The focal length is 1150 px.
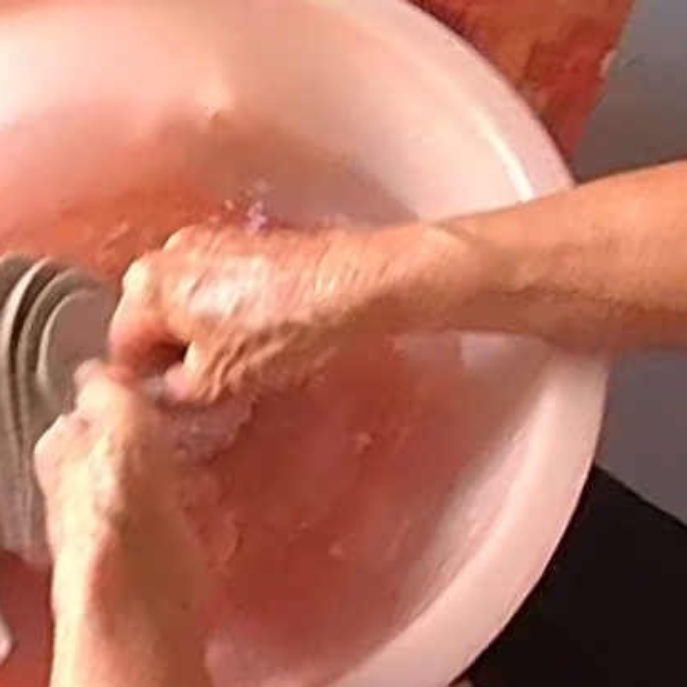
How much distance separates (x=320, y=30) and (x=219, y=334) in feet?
0.473

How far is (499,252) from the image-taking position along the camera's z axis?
1.203 feet

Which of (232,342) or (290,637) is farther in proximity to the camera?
(290,637)

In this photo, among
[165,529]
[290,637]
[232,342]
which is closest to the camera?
[165,529]

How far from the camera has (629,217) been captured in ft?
1.179

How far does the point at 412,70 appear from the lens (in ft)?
1.502

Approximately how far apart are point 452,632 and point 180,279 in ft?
0.493

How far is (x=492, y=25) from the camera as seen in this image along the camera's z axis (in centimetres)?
59.1

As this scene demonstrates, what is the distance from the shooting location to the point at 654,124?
4.850ft

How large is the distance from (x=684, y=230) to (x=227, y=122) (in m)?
0.240

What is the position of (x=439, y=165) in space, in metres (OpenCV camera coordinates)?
(0.039, -0.073, 0.472)

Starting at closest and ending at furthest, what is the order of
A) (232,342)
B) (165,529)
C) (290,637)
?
(165,529), (232,342), (290,637)

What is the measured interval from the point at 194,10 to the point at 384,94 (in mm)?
89

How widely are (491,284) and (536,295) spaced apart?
0.048ft

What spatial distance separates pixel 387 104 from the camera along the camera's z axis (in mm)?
475

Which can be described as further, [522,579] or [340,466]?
[340,466]

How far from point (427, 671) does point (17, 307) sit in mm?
225

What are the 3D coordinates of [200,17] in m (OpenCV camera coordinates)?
(-0.061, -0.140, 0.480)

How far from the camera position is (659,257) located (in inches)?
13.92

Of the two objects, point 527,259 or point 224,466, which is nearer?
point 527,259

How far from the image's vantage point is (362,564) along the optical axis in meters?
0.466

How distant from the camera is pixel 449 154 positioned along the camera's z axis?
0.464 metres

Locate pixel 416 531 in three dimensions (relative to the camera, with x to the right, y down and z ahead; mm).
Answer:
(28, 74, 471)
